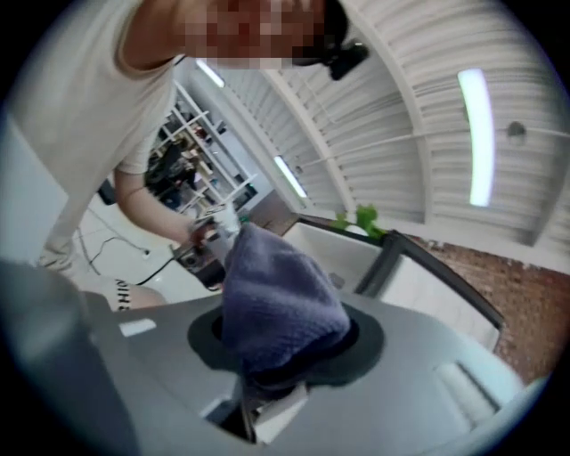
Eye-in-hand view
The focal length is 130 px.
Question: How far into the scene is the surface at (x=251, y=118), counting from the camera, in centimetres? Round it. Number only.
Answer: 286

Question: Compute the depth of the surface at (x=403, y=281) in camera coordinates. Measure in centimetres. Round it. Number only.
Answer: 17

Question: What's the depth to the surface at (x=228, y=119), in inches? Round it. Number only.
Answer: 112

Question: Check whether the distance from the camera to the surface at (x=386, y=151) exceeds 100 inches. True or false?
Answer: False.

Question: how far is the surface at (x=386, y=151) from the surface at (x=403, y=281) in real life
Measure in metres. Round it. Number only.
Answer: 2.13

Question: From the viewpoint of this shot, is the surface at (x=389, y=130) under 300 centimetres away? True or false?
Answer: True.

